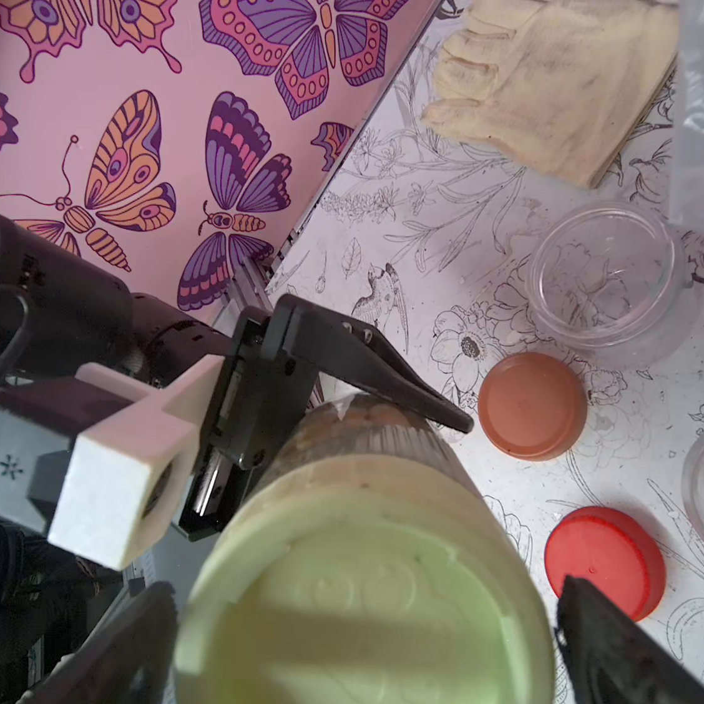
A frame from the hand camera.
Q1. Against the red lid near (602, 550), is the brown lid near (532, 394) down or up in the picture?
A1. Up

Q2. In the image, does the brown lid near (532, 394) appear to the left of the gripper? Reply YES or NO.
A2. NO

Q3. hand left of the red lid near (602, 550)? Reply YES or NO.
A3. YES

